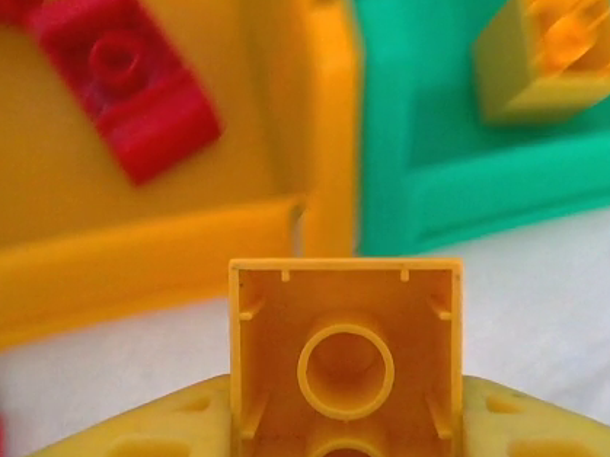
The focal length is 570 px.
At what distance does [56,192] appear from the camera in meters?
0.18

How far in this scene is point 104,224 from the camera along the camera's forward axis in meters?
0.18

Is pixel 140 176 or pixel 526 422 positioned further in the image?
pixel 140 176

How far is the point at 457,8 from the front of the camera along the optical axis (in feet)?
0.68

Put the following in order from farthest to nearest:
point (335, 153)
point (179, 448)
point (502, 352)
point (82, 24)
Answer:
1. point (502, 352)
2. point (82, 24)
3. point (335, 153)
4. point (179, 448)

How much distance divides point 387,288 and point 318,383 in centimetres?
1.6

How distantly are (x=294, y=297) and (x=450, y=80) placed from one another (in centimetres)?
14.8

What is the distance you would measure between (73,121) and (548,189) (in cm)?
14.8

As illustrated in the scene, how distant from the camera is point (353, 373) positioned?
0.08 metres

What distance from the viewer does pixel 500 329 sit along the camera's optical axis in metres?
0.19

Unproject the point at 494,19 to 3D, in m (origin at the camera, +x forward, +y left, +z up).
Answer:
(0.184, -0.063, 0.070)

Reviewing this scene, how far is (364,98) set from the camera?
0.406ft

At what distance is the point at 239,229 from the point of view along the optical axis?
0.467ft

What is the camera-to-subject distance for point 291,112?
14.7cm

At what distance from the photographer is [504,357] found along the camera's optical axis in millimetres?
190

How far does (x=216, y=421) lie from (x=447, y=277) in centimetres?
3.6

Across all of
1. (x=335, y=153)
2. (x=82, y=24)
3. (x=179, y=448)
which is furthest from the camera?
(x=82, y=24)

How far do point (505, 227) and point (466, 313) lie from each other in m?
0.04

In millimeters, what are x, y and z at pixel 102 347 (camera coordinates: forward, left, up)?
(176, 60, -35)

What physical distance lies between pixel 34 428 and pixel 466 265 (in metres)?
0.14

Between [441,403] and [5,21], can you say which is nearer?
[441,403]

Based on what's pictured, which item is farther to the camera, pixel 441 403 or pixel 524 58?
pixel 524 58

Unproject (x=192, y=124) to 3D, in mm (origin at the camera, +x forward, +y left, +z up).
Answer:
(171, 33, 31)
